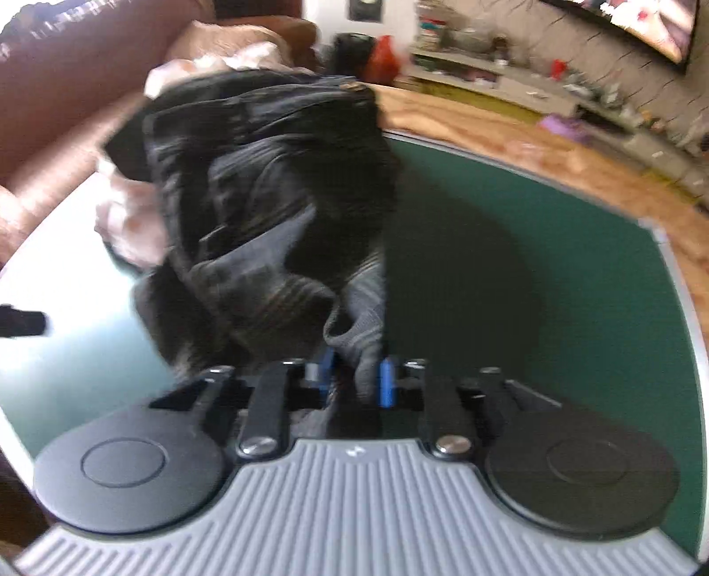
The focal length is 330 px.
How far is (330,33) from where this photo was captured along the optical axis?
1.865 m

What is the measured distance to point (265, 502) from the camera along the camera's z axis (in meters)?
0.046

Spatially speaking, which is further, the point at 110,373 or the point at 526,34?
the point at 526,34

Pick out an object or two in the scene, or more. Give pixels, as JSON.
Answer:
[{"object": "dark plaid shirt", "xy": [266, 212]}]

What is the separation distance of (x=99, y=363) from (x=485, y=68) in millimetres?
2301

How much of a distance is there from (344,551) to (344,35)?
258.9 cm

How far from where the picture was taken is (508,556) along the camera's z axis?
3.3cm

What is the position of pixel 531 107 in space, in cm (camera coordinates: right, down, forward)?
(107.4, -116.9, 163.7)

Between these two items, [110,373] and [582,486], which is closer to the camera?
[582,486]

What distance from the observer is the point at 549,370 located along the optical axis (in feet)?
0.801

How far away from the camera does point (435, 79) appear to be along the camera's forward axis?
5.656 feet

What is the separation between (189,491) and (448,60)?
7.651 feet

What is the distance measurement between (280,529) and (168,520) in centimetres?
1.9

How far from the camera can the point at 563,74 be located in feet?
5.175

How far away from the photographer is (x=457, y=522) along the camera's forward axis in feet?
0.137

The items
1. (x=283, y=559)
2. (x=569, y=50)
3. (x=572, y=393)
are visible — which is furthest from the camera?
(x=569, y=50)

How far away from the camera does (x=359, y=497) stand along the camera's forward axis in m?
0.048

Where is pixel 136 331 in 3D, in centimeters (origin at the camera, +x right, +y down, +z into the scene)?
(-21.0, 3.4, 25.8)
